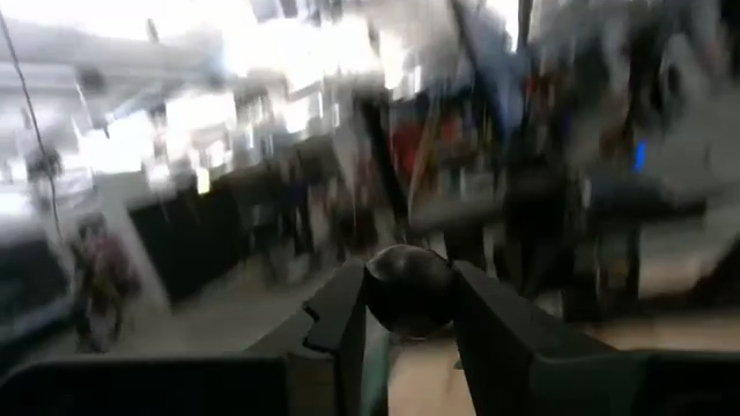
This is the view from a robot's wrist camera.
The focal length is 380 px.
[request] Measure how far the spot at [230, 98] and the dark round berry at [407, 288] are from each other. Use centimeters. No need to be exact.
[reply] 399 centimeters
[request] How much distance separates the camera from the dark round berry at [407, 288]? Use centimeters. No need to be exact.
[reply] 9 centimeters
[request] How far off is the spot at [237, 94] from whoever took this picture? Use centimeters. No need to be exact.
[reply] 364 centimeters
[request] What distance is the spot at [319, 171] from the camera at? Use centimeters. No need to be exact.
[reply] 380 centimeters
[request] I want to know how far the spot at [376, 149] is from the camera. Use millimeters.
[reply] 1067 millimeters
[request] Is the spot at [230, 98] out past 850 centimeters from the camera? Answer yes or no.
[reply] No
